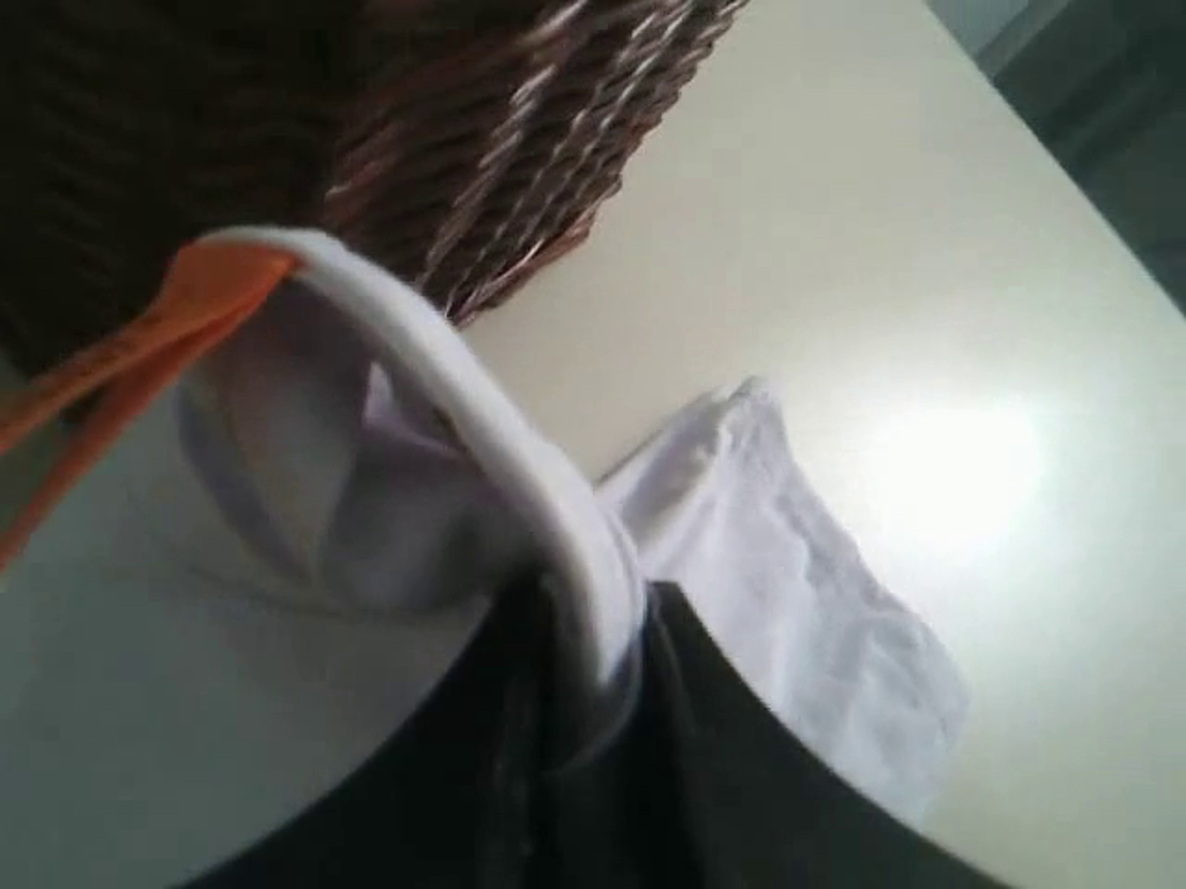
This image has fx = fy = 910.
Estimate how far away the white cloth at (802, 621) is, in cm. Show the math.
Physical span ≈ 20.0 cm
Opposite edges: (669, 425), (926, 804)
Apparent span = √((926 − 669)² + (804 − 425)²) = 458 px
Distance = focal length × physical span / apparent span = 910 × 20.0 / 458 = 39.7 cm
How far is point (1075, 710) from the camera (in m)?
0.472
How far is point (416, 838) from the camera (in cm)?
6.4
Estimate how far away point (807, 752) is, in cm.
7.9
